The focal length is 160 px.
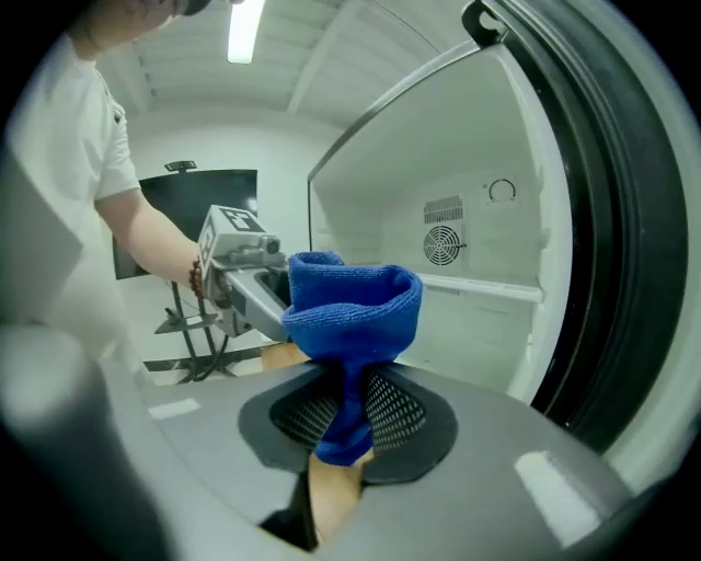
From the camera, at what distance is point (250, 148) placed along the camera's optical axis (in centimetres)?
128.4

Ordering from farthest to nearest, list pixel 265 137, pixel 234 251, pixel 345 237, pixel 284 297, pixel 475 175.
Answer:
pixel 265 137 → pixel 345 237 → pixel 475 175 → pixel 284 297 → pixel 234 251

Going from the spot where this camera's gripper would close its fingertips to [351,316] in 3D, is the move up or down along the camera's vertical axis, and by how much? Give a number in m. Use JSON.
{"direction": "up", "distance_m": 0.034}

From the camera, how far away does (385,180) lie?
0.324 metres

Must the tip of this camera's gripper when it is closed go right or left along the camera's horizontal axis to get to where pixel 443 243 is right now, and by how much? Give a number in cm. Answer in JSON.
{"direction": "right", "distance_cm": 18.7}

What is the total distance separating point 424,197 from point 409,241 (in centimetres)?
10.8

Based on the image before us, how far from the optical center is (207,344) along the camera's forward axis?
1.171 meters

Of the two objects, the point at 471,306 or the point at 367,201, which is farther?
the point at 367,201

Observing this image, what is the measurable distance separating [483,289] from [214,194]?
152.9 cm

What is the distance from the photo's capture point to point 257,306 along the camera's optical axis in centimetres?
12.2

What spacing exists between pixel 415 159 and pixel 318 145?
203.7 centimetres

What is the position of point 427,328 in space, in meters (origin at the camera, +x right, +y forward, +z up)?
(0.181, 0.375, -0.124)

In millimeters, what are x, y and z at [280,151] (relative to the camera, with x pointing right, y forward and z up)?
(-788, 1449, 1362)

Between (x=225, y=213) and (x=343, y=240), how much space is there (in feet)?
0.865

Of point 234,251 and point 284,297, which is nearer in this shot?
point 234,251

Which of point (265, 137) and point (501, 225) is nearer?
point (501, 225)

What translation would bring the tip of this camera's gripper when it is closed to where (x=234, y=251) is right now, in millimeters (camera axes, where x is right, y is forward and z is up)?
(-120, 46, 81)

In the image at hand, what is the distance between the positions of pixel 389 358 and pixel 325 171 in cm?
33.3

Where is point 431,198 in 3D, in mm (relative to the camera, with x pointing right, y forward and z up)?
(168, 322, 171)

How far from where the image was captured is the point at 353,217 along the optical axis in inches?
15.62

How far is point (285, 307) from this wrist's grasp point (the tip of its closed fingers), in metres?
0.064

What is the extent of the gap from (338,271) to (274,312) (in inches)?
2.60

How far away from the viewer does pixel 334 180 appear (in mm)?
320

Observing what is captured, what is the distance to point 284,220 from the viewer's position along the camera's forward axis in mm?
1573

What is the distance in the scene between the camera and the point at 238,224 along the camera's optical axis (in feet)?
0.539

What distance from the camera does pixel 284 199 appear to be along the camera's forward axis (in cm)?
154.6

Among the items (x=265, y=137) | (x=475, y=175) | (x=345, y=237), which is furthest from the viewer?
(x=265, y=137)
